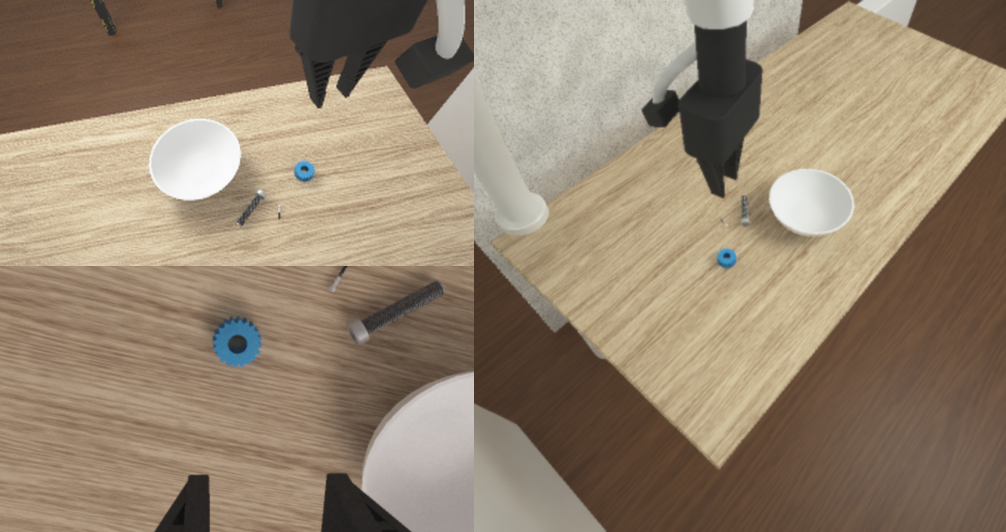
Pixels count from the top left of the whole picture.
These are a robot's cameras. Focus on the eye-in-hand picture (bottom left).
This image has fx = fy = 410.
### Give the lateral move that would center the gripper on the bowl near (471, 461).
Right 0.200 meters

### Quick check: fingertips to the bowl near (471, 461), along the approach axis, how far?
0.198 meters

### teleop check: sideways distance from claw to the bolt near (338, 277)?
Right 0.076 meters

